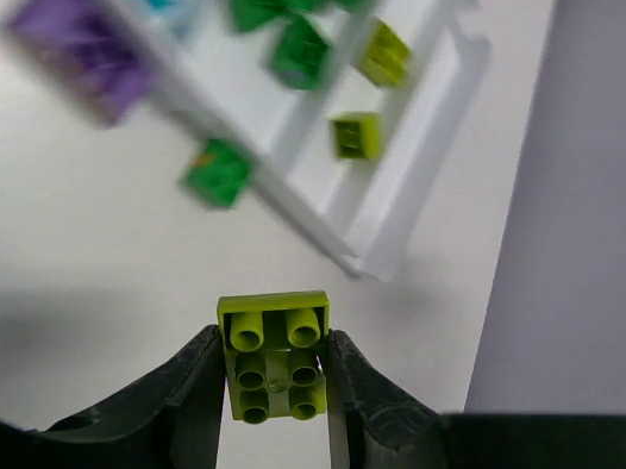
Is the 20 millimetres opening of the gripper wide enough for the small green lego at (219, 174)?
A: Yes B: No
B
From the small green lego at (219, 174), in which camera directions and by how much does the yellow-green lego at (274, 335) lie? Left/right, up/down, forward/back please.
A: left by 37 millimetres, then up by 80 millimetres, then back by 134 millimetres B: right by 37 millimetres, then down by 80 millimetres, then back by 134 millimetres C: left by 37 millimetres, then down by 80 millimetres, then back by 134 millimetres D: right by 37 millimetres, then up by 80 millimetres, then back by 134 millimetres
B
